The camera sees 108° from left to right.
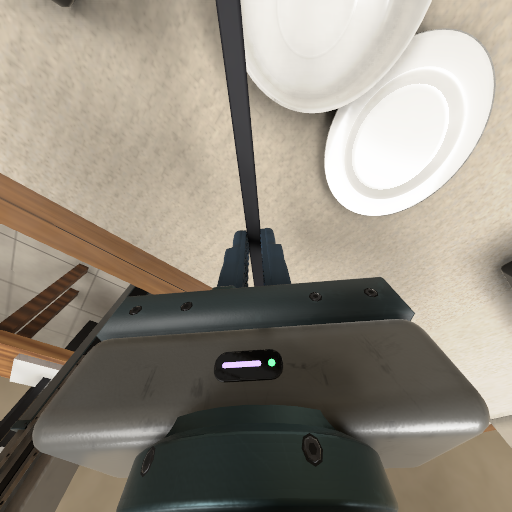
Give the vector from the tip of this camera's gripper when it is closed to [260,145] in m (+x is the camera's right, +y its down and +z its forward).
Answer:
(0.007, -0.122, 0.064)

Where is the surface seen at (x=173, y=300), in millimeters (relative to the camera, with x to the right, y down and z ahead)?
(-34, 18, 76)

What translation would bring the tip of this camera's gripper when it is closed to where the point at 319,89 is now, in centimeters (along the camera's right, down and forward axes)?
(6.6, -15.4, 2.4)

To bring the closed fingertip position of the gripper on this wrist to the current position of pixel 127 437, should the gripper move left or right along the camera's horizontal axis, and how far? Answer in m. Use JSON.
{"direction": "left", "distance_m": 0.029}

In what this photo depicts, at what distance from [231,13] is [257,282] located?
0.577 feet

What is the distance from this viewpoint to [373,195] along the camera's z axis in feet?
0.83

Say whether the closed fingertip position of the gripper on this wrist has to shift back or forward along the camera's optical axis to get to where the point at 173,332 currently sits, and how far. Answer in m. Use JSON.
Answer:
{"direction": "back", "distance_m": 0.099}

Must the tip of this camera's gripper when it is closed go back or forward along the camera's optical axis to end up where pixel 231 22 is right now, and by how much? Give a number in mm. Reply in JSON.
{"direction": "back", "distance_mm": 71}

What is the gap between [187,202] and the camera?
0.27 m

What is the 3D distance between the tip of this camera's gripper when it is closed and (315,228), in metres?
0.16

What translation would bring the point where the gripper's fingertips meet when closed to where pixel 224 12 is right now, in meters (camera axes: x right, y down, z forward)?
(-0.014, -0.104, -0.073)

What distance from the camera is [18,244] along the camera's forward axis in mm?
1201

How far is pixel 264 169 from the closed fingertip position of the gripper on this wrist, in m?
0.13

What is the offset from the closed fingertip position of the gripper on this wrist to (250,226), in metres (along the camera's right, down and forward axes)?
(-0.003, -0.010, -0.010)

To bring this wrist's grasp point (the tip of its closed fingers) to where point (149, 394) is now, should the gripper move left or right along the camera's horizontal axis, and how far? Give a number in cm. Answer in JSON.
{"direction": "left", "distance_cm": 2.6}

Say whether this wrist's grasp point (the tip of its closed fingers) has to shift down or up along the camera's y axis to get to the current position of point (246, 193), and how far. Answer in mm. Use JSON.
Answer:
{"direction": "up", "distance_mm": 32}

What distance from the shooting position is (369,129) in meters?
0.21

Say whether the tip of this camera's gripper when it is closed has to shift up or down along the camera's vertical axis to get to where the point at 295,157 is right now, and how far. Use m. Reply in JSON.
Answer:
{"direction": "up", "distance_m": 0.111}
